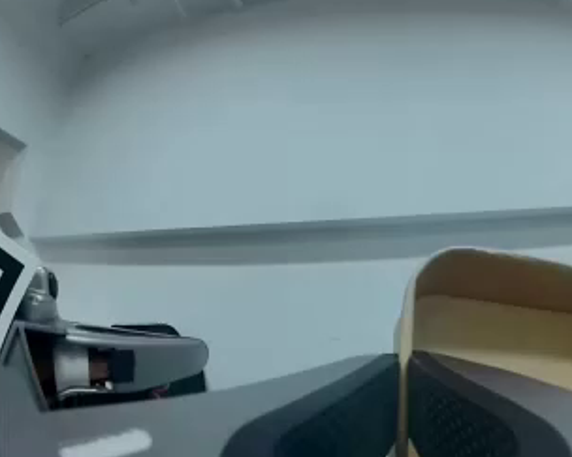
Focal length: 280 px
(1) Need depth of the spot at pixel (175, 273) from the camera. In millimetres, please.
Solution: 1696
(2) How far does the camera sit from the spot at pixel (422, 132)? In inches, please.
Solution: 47.6
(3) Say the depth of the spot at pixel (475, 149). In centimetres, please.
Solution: 109.1
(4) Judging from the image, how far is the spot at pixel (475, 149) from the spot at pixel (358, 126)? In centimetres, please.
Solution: 58.7
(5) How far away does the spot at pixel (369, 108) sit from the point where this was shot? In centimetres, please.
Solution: 134.0
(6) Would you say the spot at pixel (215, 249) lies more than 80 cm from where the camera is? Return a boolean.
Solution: true
